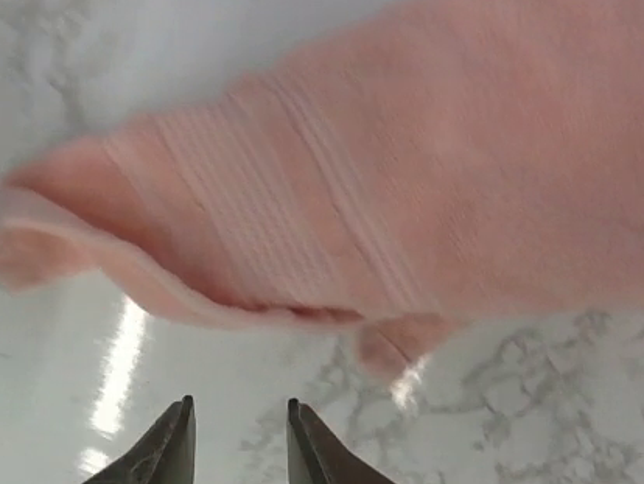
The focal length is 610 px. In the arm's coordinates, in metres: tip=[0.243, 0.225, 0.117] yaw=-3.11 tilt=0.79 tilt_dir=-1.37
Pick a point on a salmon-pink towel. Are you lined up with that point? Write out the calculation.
Salmon-pink towel: pixel (451, 161)
Going straight down, the gripper lands at: (282, 362)
Gap right in the image ≈ 0.058 m
Gap up in the image ≈ 0.071 m
Image right, in the arm's axes = (cos(yaw), sin(yaw)) = (cos(-3.11), sin(-3.11)) = (-1.000, -0.032)
Image up, in the arm's axes = (-sin(yaw), cos(yaw)) = (0.032, -1.000)
Move = gap right × image right + gap up × image up = 0.058 × (-1.000, -0.032) + 0.071 × (0.032, -1.000) = (-0.056, -0.073) m
New position = tip + move = (0.243, 0.225) + (-0.056, -0.073) = (0.187, 0.152) m
Distance to move = √((-0.056)² + (-0.073)²) = 0.092 m
Lined up (within 0.02 m)? 0.092 ≥ 0.02, so no
